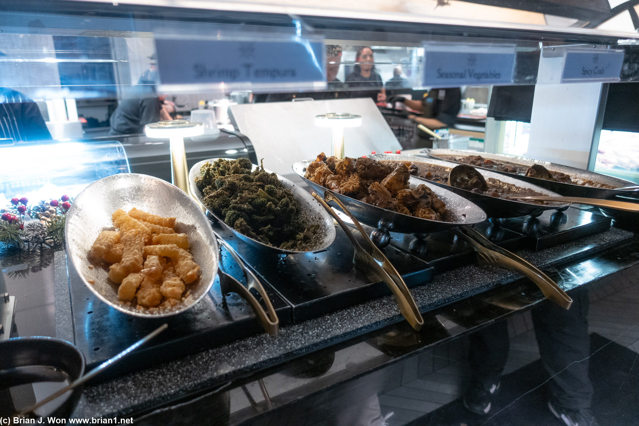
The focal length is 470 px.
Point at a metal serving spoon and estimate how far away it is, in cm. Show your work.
Position in the image: (95, 371)
Edge pixels: (18, 414), (167, 325)
Span in the image = √((167 - 18)² + (414 - 325)²) = 174 px
Actual span ≈ 20.6 cm
Depth = focal length × actual span / span in the image = 470 × 20.6 / 174 = 55.6 cm
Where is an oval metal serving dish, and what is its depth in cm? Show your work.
Position in the image: (544, 183)
Edge pixels: (423, 150), (634, 184)
Span in the image = √((634 - 423)² + (184 - 150)²) = 214 px
Actual span ≈ 49.1 cm
Depth = focal length × actual span / span in the image = 470 × 49.1 / 214 = 107.8 cm
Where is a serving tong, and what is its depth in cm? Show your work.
Position in the image: (241, 289)
Edge pixels: (188, 188), (275, 334)
Span in the image = √((275 - 188)² + (334 - 188)²) = 170 px
Actual span ≈ 24.0 cm
Depth = focal length × actual span / span in the image = 470 × 24.0 / 170 = 66.4 cm
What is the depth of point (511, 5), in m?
0.919
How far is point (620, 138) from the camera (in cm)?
133.9
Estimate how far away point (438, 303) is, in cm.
79.2
